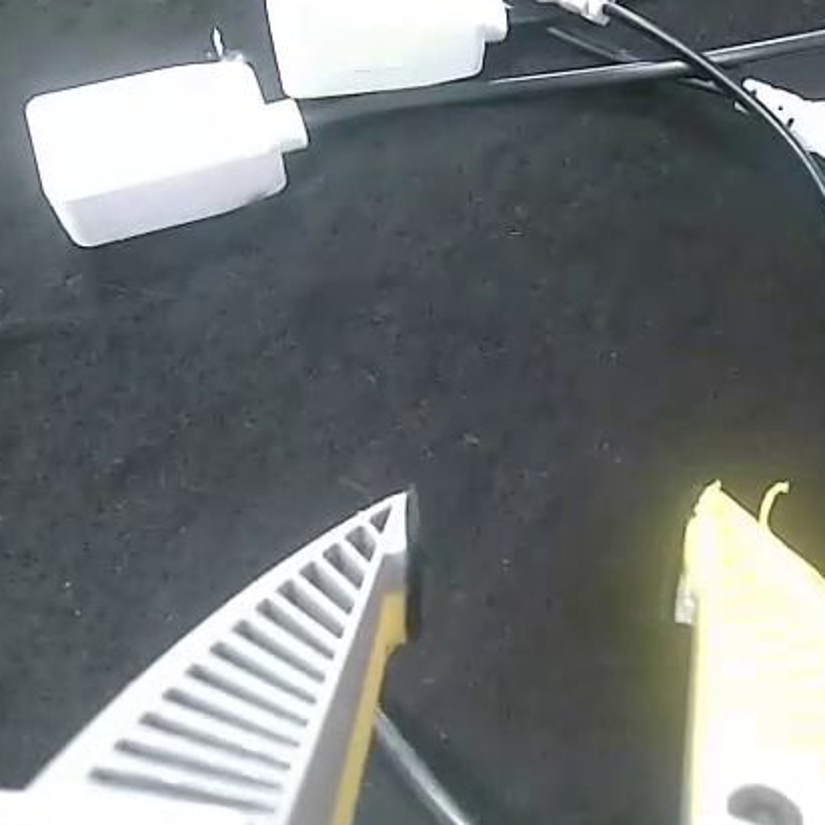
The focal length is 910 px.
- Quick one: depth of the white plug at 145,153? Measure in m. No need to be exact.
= 0.19
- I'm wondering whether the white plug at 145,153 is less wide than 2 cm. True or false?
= False.
